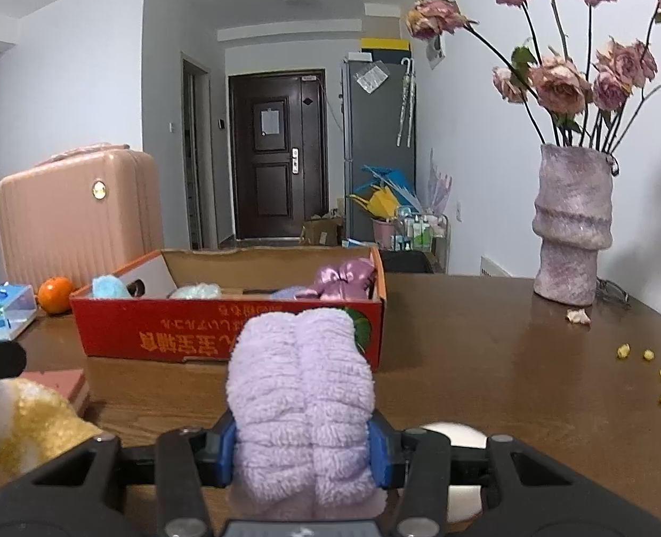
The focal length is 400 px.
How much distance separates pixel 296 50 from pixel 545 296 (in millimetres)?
4714

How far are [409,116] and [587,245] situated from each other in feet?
8.868

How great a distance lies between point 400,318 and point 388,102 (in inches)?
110.41

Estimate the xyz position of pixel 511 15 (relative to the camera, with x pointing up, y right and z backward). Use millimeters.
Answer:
(880, 621, -1048)

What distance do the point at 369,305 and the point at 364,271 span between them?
0.087m

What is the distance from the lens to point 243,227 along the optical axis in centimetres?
497.9

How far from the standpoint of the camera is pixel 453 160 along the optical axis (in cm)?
196.7

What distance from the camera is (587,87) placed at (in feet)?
1.170

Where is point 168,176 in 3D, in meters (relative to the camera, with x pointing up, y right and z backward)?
(0.807, -1.342, -3.088)

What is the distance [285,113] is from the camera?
4.615 meters

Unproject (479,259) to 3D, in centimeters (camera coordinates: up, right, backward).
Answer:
(5.0, 63.2, -160.8)

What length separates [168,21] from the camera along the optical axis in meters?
2.739

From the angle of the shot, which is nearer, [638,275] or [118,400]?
[118,400]

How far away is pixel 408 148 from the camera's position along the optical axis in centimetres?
300.2

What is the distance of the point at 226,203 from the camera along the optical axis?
4621 millimetres

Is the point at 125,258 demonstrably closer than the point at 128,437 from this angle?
No

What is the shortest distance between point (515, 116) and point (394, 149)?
188.5cm

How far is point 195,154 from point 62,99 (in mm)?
1592

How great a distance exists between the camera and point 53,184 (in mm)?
524

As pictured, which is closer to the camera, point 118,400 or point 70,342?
point 118,400

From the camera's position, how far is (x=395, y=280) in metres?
0.648

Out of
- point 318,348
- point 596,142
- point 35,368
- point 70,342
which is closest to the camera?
point 318,348

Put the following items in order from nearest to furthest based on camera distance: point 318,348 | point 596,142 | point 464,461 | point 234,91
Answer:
point 464,461 < point 318,348 < point 596,142 < point 234,91
